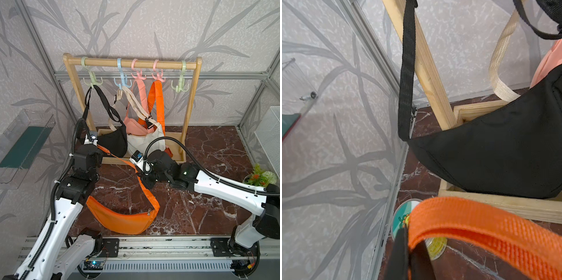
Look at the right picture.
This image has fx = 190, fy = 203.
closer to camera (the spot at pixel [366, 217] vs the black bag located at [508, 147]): The black bag located at [508, 147]
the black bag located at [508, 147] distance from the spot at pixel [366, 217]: 14.2 inches
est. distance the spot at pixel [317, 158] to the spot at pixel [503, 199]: 13.8 inches
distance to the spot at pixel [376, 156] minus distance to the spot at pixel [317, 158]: 6.4 inches
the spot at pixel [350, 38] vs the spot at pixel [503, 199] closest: The spot at pixel [503, 199]
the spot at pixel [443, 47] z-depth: 20.5 inches
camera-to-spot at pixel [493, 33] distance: 18.7 inches
